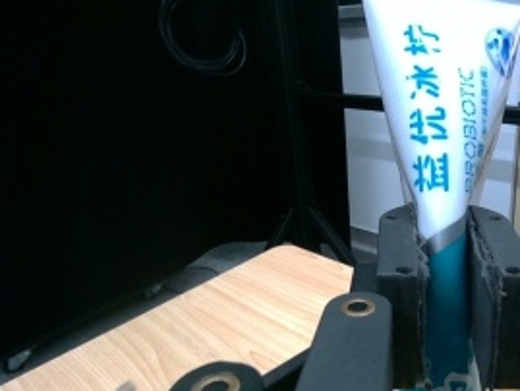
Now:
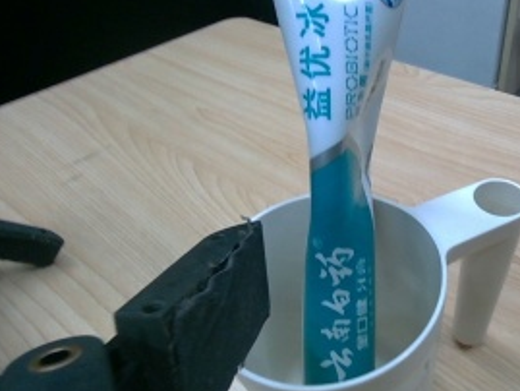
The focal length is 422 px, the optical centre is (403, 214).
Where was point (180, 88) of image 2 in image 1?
[235, 326]
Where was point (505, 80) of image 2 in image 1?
hidden
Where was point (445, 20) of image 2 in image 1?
hidden
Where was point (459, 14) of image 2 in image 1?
hidden
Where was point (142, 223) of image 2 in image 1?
out of view
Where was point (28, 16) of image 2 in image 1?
[94, 220]
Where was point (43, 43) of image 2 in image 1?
[100, 241]
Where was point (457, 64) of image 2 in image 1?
hidden
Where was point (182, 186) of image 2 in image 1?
out of view
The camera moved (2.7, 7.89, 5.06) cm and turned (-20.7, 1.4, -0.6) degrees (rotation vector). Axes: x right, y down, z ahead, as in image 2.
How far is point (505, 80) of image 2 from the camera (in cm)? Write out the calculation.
Same point in image 1: hidden, so can't triangulate
Estimated depth ≈ 142.5 cm
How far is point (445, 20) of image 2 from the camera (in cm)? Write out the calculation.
Same point in image 1: hidden, so can't triangulate
Estimated depth ≈ 138.2 cm
